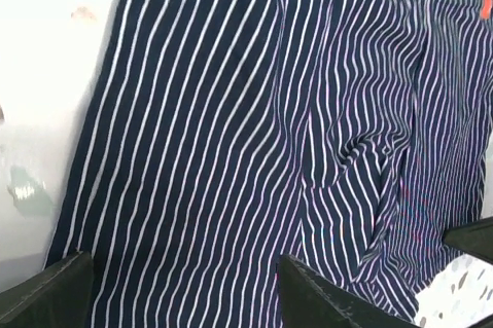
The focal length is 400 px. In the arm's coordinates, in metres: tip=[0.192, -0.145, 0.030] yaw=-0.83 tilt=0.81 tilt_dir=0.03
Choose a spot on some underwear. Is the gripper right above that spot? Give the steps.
Underwear: pixel (293, 101)
Spot straight below the gripper: (153, 243)
Offset right in the image ≈ 0.077 m
Offset up in the image ≈ 0.057 m
Image right, in the arm's axes = (cos(yaw), sin(yaw)) = (cos(-0.83), sin(-0.83)) = (0.675, -0.738)
Image up, in the arm's axes = (-sin(yaw), cos(yaw)) = (0.738, 0.675)
Move = offset right · image right + offset up · image up = 0.077 · (0.675, -0.738) + 0.057 · (0.738, 0.675) = (0.094, -0.018) m
Target = tip + move = (0.192, -0.145) + (0.094, -0.018) = (0.286, -0.163) m
Distance to move = √(0.094² + (-0.018)²) = 0.096 m
Lined up (within 0.02 m)? 0.096 ≥ 0.02, so no
